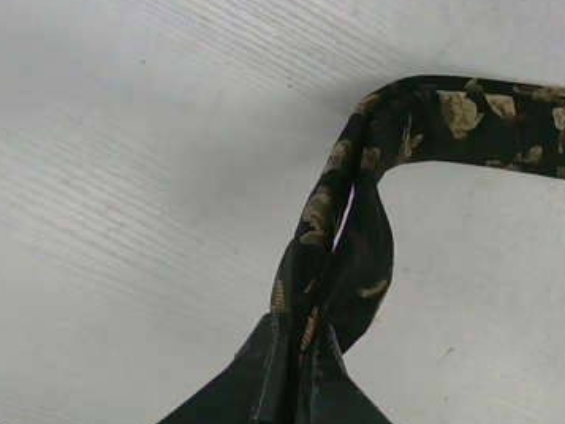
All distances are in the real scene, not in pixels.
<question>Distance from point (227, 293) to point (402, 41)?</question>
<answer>around 16 centimeters</answer>
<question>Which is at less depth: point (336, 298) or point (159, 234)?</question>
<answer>point (336, 298)</answer>
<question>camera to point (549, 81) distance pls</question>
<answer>around 32 centimeters</answer>
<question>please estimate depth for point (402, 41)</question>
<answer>around 31 centimeters</answer>
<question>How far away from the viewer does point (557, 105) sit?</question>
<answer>around 31 centimeters</answer>
